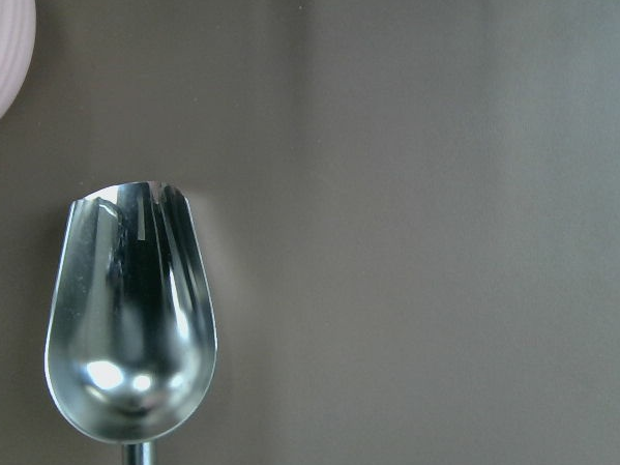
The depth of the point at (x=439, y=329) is 29.2 centimetres.
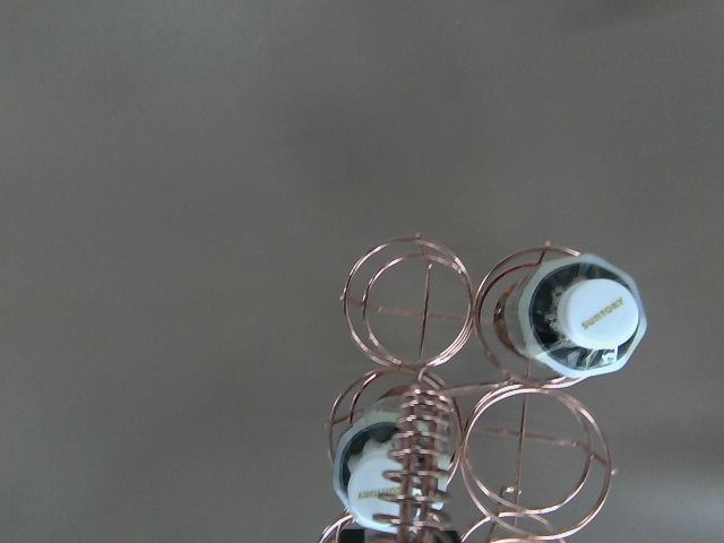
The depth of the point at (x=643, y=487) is 50.1 centimetres.
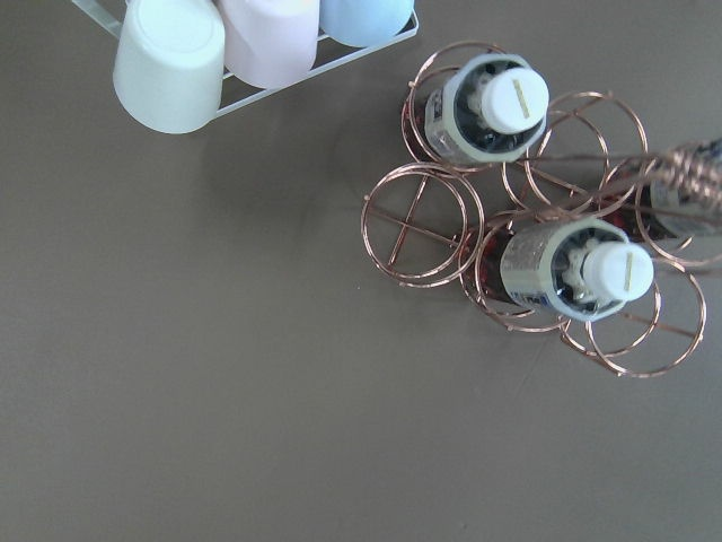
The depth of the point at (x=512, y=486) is 49.2 centimetres.
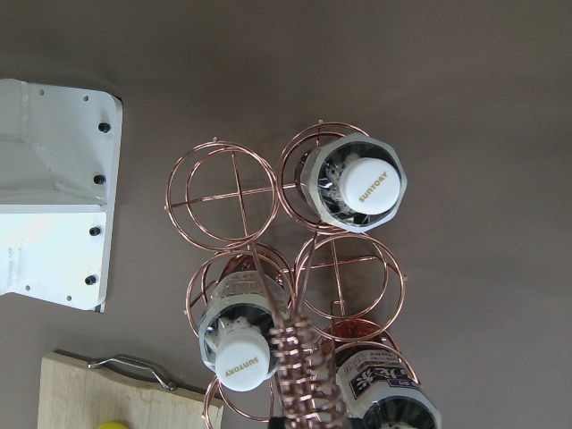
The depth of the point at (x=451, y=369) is 43.6 centimetres.
